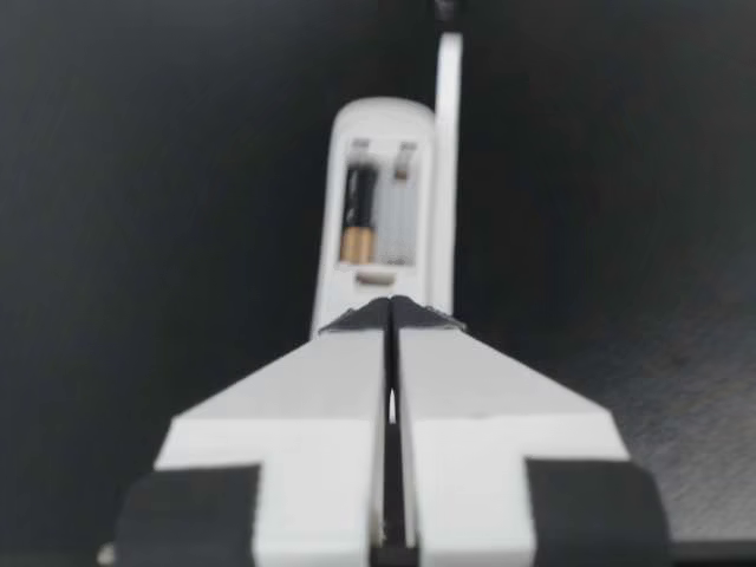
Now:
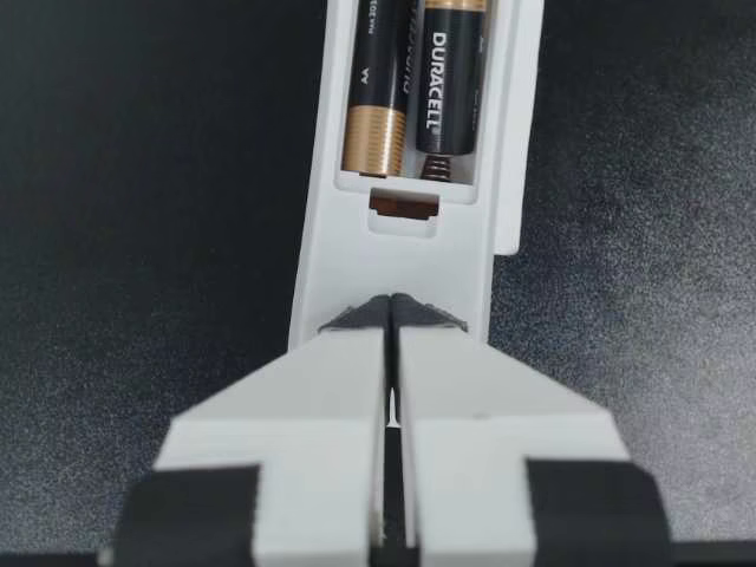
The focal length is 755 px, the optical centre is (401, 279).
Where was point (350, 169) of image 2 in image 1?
[343, 260]
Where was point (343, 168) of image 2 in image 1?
[339, 260]
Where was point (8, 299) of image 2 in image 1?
[129, 362]
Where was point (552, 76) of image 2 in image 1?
[464, 215]
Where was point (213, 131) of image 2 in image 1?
[260, 256]
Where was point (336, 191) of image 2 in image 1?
[335, 271]
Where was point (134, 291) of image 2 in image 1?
[209, 353]
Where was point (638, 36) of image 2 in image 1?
[514, 191]
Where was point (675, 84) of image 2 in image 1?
[539, 216]
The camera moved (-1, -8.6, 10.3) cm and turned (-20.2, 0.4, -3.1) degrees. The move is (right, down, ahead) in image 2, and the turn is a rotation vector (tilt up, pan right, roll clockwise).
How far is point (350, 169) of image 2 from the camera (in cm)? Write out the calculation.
In image 1: (343, 260)
Lens distortion: small
Without the rotation = (343, 260) rotated by (20.2, -0.4, 3.1) degrees = (342, -24)
Shift in y = -24 - 169 = -193 px
Pixels from centre = -24 - 279 = -303 px
Depth = (focal length * move down - pixels from centre * move ahead) / shift = (755 * (-8.6) - (-303) * 10.3) / (-193) = (-6493 - (-3120.9)) / (-193) = -3372.1 / (-193) = 17.5 cm
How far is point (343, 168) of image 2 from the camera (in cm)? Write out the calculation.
In image 1: (339, 260)
Lens distortion: small
Without the rotation = (339, 260) rotated by (20.2, -0.4, 3.1) degrees = (338, -24)
Shift in y = -24 - 168 = -192 px
Pixels from centre = -24 - 279 = -303 px
Depth = (focal length * move down - pixels from centre * move ahead) / shift = (755 * (-8.6) - (-303) * 10.3) / (-192) = (-6493 - (-3120.9)) / (-192) = -3372.1 / (-192) = 17.6 cm
